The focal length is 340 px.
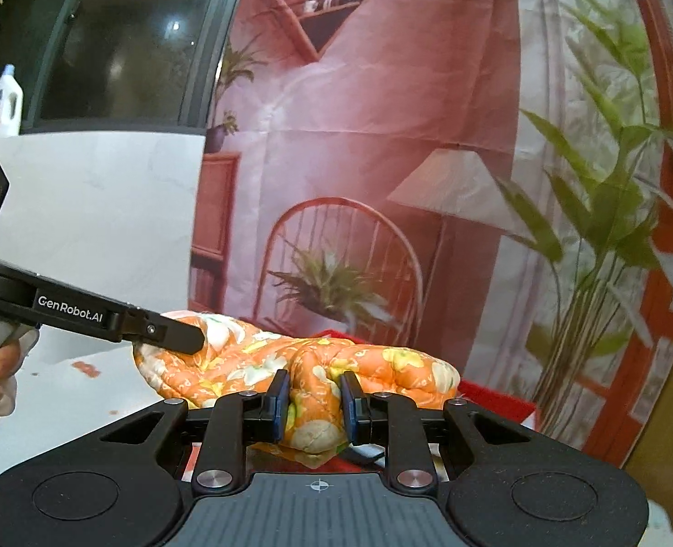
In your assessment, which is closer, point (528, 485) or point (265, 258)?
point (528, 485)

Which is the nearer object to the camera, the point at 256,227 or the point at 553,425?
the point at 553,425

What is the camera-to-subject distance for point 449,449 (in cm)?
7.8

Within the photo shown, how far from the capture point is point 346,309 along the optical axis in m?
0.729

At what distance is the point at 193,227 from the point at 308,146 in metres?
0.487

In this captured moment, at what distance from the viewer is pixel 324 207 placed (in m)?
0.741

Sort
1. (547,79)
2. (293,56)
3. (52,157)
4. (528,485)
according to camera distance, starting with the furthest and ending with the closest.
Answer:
(52,157), (293,56), (547,79), (528,485)

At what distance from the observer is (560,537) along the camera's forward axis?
1.29 inches

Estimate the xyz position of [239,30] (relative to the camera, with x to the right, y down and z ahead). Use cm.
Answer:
(-29.2, -79.2, 86.5)

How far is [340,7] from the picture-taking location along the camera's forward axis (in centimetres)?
66.7

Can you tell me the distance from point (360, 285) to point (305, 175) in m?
0.283

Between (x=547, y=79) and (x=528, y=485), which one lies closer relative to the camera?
(x=528, y=485)

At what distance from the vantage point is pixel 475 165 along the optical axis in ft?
1.828

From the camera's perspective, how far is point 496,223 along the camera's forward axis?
0.548 m

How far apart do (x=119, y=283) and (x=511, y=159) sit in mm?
1266

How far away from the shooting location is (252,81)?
839 millimetres

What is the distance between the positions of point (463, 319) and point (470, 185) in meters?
0.242

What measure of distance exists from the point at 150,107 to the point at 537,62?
1.336 m

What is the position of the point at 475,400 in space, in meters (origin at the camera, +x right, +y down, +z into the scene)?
(0.175, 0.153, 0.379)

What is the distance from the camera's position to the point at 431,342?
2.064 feet

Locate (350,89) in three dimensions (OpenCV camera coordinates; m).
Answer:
(0.036, -0.406, 0.679)

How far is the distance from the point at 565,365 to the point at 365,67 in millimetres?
710

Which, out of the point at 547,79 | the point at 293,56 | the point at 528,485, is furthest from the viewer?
the point at 293,56
